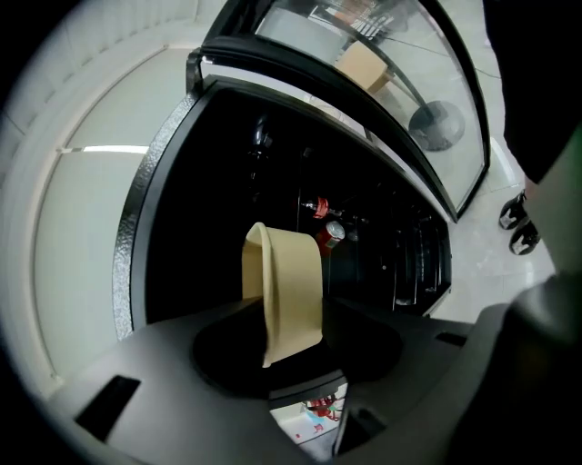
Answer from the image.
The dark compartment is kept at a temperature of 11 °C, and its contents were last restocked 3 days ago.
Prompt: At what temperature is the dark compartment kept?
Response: The dark compartment is kept at 11 °C.

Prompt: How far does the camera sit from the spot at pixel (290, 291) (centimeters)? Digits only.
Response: 8.6

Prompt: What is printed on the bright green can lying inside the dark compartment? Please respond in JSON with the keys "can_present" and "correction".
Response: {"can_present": true, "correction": "The can in the dark compartment is red and silver, not bright green."}

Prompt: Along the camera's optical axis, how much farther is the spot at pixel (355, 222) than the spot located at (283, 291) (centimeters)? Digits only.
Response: 35.7

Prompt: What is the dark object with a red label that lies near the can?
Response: It is a bottle with a red label.

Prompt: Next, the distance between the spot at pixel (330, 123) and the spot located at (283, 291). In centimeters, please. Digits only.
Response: 21.7

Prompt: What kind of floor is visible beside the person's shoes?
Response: The floor is pale and glossy.

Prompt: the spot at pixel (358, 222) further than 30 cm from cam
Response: yes

